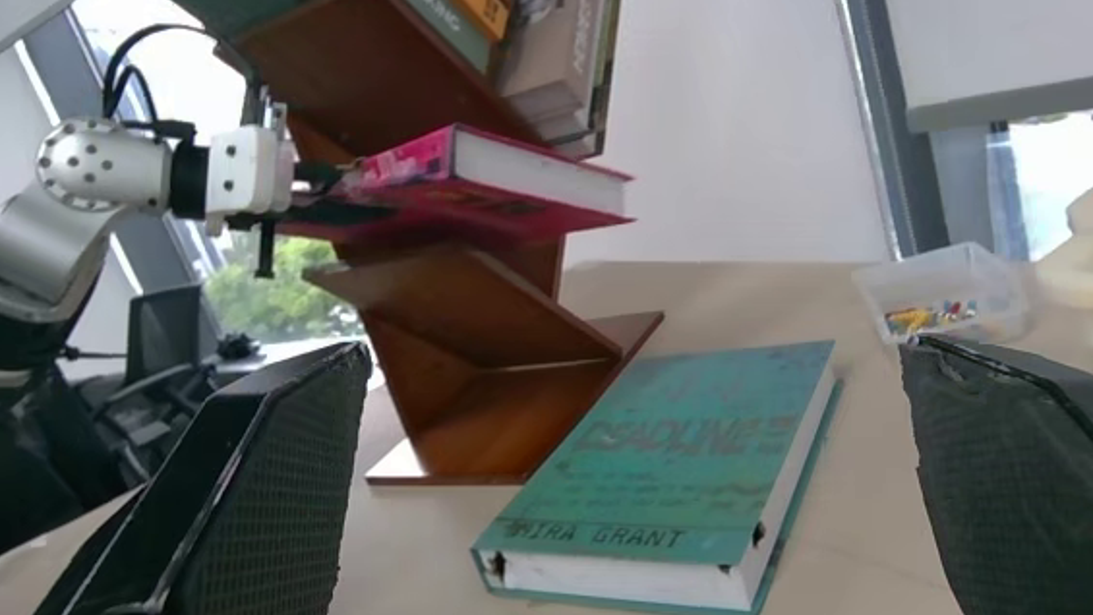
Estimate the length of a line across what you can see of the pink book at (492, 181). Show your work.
Physical size: about 18.5 cm
Edges: (339, 181), (625, 181)
Size in pixels = 625 - 339 = 286 px
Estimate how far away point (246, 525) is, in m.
0.068
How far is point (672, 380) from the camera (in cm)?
55.8
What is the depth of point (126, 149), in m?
0.434
